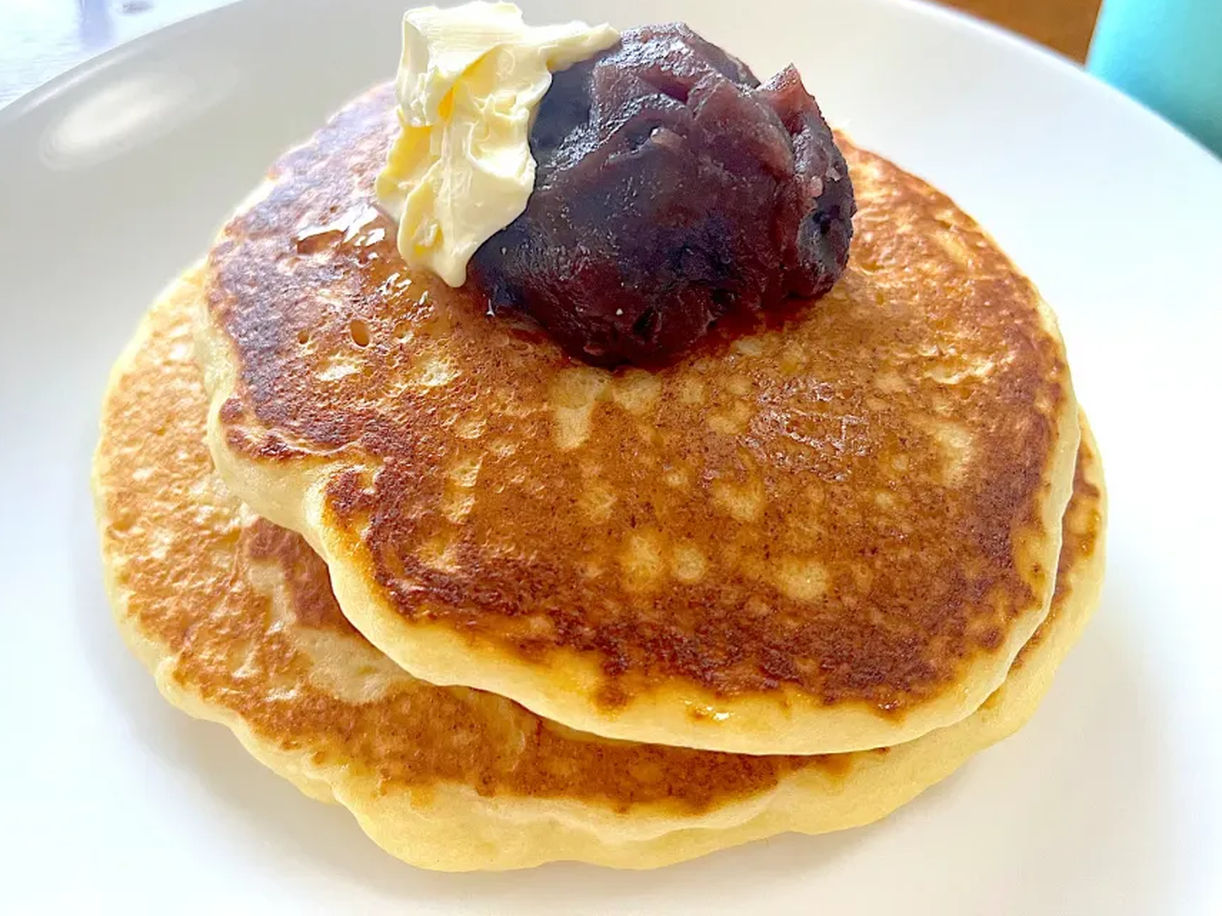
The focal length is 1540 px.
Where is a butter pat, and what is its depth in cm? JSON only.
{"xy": [469, 125], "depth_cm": 20.3}
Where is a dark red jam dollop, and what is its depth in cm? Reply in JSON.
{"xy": [668, 200], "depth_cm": 19.2}
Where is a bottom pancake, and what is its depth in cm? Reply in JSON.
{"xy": [430, 736], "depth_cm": 19.9}
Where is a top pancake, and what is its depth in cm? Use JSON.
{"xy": [666, 482], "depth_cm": 19.6}
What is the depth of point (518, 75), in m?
0.20
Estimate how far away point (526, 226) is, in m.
0.20
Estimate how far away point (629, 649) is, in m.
0.18
